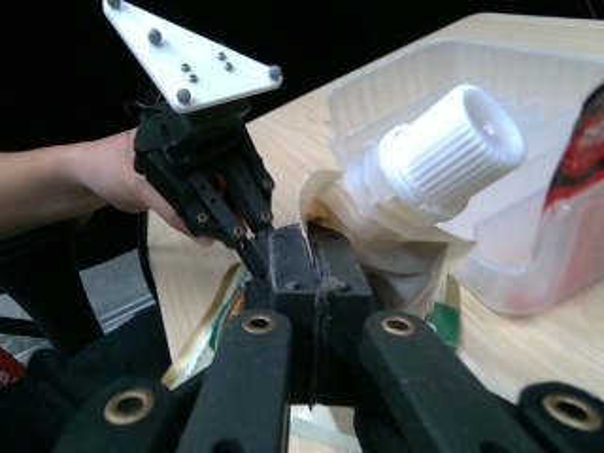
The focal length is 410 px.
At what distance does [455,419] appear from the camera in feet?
0.168

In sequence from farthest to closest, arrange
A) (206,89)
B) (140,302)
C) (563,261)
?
(140,302) > (563,261) > (206,89)

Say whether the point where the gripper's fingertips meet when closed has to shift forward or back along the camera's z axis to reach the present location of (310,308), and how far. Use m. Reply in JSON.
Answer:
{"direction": "back", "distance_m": 0.037}

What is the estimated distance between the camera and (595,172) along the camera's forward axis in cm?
20.3

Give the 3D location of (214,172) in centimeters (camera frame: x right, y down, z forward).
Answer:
(-5.6, -3.4, 25.7)

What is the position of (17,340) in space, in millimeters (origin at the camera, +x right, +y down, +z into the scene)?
(-926, 373, 1250)

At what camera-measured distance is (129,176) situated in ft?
0.936

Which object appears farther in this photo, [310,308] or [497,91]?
[497,91]

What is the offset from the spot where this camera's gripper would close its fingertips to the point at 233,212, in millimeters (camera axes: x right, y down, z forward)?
(-44, -16, 153)

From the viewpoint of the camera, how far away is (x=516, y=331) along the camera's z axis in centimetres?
25.1

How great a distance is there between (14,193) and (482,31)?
63.5 centimetres

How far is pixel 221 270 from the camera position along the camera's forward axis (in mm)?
362

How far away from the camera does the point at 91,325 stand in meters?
0.482

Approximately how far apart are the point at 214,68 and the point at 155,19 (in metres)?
0.036

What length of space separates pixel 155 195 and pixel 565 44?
0.510m

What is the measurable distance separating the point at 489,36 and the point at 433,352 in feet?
2.118

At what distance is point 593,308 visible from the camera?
250mm

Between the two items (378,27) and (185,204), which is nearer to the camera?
(185,204)

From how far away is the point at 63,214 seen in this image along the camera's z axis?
354mm

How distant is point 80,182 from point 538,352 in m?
0.340

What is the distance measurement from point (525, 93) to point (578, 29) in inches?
11.42

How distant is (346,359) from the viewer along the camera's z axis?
0.256 ft

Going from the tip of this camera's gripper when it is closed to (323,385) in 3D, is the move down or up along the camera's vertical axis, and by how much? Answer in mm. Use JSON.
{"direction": "down", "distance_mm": 24}

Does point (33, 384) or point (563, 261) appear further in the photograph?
point (33, 384)

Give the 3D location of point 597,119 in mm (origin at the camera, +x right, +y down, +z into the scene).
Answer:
(120, -44, 179)

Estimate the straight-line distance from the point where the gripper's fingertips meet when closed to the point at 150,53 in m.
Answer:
0.138

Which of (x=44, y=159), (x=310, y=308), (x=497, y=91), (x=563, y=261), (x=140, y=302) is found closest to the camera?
(x=310, y=308)
